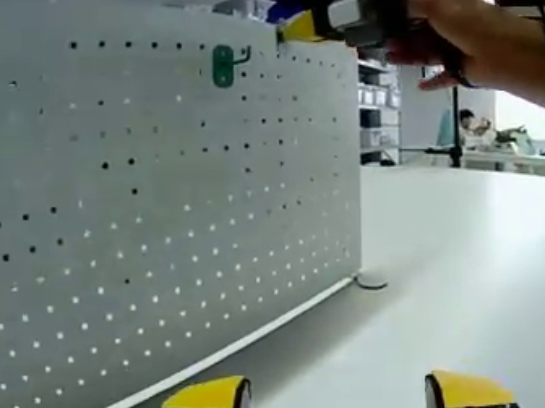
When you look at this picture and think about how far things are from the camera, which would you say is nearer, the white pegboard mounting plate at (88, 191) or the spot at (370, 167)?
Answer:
the white pegboard mounting plate at (88, 191)
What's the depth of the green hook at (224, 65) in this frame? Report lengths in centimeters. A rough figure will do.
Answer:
roughly 33 cm
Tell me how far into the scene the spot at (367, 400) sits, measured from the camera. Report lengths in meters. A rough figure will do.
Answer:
roughly 0.28 m
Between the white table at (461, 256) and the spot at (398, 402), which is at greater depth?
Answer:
the white table at (461, 256)
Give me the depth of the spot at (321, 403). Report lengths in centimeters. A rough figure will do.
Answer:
roughly 28 cm
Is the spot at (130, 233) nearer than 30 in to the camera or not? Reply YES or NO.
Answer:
YES
